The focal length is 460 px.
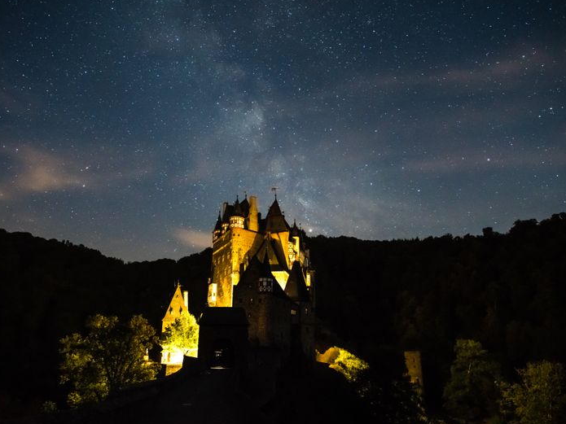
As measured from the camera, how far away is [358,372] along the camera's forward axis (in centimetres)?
4301

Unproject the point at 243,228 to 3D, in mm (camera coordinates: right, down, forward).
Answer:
(-5169, 2169, 61523)

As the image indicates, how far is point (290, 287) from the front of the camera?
2147 inches

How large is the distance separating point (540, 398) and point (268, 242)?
3358 centimetres

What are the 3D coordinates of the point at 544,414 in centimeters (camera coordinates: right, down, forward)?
(2040, 1583, 3536)

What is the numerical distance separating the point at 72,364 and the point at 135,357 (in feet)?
14.9

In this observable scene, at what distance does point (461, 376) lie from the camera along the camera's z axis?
5632 cm

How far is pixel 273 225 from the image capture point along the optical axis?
63.1 meters

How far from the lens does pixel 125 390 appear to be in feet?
54.6

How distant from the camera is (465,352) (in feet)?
188

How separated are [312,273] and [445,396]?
23.7 meters

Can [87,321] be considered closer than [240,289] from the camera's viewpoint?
Yes

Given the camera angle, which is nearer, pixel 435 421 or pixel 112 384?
pixel 112 384

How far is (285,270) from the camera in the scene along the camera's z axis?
56.4 m

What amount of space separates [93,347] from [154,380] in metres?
18.1

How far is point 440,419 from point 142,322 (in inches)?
1404

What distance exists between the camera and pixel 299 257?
207ft

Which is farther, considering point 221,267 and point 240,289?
point 221,267

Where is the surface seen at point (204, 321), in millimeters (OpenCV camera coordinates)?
(-6410, 8955, 38028)

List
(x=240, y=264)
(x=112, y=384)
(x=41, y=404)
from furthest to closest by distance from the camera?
(x=240, y=264) → (x=41, y=404) → (x=112, y=384)

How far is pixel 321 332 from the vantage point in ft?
221

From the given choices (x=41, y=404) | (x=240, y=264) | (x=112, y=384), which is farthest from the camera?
(x=240, y=264)

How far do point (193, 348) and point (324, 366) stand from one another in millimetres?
14718
